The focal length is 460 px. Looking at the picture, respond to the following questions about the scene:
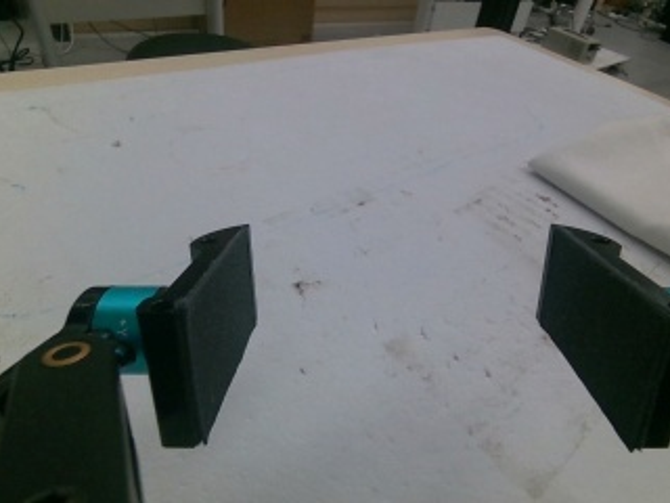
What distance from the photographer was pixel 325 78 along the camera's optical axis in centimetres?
39.7

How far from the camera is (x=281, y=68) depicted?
0.403 m

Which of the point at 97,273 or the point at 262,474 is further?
the point at 97,273

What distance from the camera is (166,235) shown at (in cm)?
22.2

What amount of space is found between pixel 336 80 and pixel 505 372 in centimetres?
30.0

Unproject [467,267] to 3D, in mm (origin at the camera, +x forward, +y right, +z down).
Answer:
(232, 69, 8)

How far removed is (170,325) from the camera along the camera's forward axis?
0.238 feet

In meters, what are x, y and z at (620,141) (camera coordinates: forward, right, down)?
(0.326, 0.213, -0.082)

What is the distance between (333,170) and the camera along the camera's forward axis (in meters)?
0.285

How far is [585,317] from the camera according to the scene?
0.088 metres

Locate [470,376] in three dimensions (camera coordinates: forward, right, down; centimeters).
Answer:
(18.1, 5.5, 5.0)

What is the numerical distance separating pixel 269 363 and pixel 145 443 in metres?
0.049

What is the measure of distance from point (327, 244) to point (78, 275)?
0.111m

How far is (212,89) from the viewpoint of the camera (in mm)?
353

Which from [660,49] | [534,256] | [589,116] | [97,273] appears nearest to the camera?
[97,273]

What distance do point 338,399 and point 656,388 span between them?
4.51 inches

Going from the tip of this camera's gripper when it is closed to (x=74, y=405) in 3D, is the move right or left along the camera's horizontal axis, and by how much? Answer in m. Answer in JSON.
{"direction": "left", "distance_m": 0.048}

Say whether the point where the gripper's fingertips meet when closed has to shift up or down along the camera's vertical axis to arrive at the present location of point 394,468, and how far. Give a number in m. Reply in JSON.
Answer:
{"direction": "down", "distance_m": 0.070}

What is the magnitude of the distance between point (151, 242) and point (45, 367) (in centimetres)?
16.1

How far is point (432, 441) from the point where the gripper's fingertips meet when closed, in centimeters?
8.3

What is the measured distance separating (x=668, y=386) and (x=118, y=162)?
273mm

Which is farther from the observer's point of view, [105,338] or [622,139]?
[622,139]

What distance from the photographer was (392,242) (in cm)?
23.9

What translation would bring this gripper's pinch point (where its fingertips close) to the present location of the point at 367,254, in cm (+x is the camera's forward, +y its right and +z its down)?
(11.9, 0.1, 0.0)

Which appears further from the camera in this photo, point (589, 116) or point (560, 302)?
point (589, 116)

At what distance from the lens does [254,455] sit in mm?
149

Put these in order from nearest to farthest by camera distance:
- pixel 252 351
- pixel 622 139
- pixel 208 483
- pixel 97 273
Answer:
pixel 208 483
pixel 252 351
pixel 97 273
pixel 622 139
